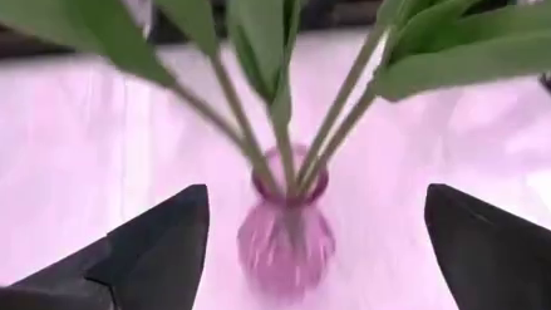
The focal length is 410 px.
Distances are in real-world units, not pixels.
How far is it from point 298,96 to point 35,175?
0.23 meters

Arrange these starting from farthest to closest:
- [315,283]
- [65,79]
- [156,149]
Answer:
1. [65,79]
2. [156,149]
3. [315,283]

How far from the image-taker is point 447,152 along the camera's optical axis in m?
0.35

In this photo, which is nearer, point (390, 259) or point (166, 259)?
point (166, 259)

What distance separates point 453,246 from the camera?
0.09 meters

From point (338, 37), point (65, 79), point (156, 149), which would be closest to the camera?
point (156, 149)

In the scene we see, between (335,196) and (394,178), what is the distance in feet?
0.17

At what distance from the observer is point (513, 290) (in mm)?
73

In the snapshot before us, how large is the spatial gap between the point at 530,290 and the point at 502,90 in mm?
391

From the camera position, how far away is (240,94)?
38.9 centimetres

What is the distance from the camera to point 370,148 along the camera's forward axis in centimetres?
35.2

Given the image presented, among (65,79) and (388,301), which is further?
(65,79)

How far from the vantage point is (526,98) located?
15.53 inches

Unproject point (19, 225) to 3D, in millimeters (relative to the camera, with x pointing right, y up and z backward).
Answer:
(-187, -51, -300)

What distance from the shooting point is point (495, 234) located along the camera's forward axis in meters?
0.08

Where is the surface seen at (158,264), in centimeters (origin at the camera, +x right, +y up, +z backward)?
(-2.1, -2.0, -7.5)

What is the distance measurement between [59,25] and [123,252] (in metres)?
0.07

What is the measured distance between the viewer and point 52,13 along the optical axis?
0.10 metres

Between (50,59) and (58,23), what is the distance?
0.36m

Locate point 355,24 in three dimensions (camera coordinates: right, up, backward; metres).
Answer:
(0.092, 0.150, -0.458)

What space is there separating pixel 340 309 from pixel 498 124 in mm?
234

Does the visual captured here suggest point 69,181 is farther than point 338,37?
No

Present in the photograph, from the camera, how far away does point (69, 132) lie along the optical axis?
1.166 feet
